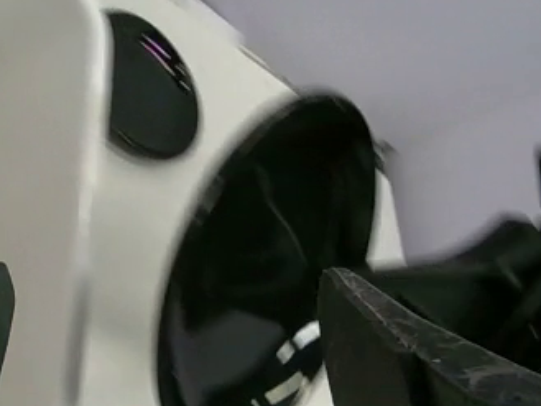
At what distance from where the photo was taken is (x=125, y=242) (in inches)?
20.73

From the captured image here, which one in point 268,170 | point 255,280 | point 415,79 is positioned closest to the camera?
point 268,170

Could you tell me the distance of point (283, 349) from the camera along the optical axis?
11.34 inches

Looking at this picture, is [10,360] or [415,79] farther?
[415,79]

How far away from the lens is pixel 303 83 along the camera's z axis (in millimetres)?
945

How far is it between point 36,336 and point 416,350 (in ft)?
0.680

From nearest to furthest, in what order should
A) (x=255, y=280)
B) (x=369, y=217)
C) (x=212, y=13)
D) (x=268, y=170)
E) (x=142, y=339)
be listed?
(x=268, y=170)
(x=255, y=280)
(x=369, y=217)
(x=142, y=339)
(x=212, y=13)

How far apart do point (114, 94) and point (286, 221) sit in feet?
1.088

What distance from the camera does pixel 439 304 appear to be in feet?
1.060

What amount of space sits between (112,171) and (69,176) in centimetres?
25.6

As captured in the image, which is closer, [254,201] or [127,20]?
[254,201]

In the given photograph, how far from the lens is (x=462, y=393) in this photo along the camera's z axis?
0.258 ft

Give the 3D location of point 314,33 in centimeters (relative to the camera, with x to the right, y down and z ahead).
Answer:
(5.5, -21.9, 85.0)

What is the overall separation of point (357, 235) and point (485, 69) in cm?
72.6

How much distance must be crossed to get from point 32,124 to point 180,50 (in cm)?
38.9

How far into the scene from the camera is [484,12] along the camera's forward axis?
2.775 feet

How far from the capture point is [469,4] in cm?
82.7

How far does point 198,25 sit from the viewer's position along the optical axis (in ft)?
2.404

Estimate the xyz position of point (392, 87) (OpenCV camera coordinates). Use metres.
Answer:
(0.175, -0.168, 0.974)

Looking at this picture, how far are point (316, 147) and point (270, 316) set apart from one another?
3.00 inches

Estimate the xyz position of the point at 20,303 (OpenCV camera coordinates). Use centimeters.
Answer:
(-11.1, 4.5, 27.6)

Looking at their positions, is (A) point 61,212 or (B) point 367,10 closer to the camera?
(A) point 61,212

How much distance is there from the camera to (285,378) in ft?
0.929
